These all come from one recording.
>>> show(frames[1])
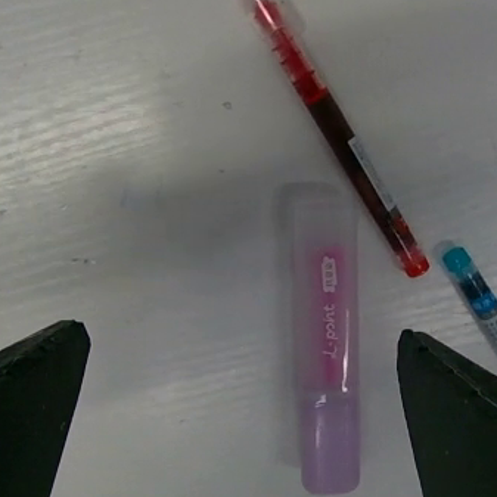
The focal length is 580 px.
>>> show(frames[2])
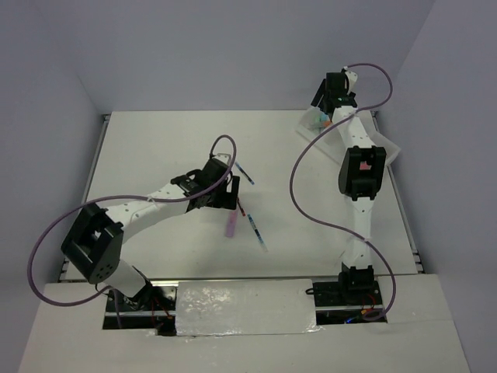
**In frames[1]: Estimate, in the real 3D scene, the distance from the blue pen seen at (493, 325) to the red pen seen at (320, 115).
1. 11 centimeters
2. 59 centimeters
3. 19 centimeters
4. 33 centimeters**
1.

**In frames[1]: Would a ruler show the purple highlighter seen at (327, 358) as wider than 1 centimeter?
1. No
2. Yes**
2.

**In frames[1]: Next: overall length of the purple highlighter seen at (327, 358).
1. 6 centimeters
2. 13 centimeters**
2.

